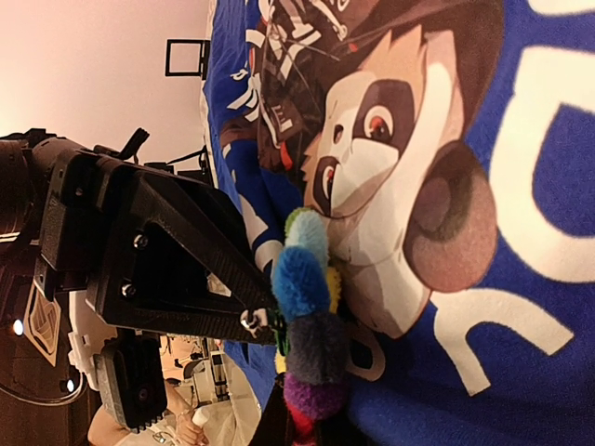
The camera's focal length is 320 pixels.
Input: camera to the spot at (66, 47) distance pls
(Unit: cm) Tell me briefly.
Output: Looking through the camera, the spot at (66, 47) is about 47.2 centimeters away.
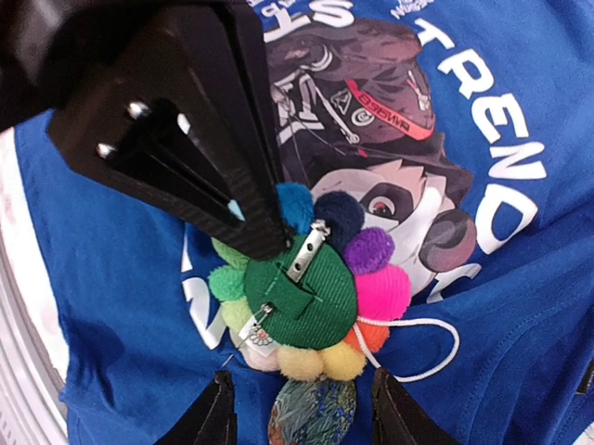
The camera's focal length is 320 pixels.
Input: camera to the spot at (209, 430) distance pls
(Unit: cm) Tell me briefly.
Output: Looking through the camera, the spot at (209, 430) is about 6.4 centimeters away.
